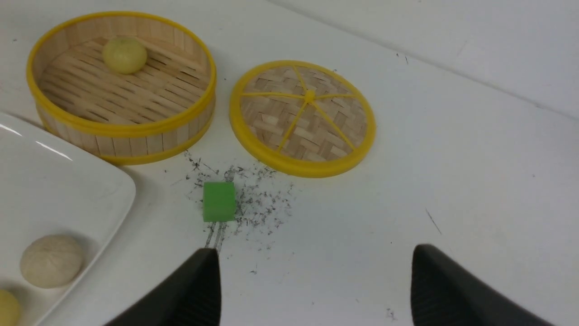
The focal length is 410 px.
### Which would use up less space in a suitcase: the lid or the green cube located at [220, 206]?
The green cube

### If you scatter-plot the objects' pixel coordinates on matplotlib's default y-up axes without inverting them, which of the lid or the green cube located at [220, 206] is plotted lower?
The lid

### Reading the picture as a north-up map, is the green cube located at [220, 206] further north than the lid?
No

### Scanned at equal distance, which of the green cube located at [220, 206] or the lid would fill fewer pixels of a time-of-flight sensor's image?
The green cube

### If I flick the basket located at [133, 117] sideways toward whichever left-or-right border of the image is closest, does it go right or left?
Left

